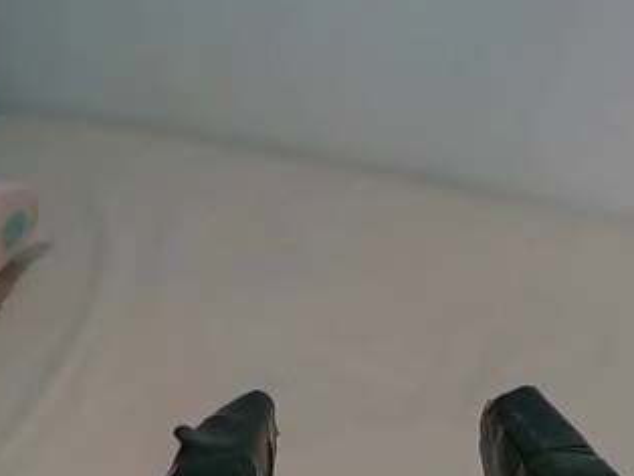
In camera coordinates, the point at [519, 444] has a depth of 8.6 centimetres.
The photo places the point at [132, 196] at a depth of 93.7 centimetres.
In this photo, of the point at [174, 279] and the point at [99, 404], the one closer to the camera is the point at [99, 404].
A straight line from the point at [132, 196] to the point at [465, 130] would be 37.5 centimetres long.
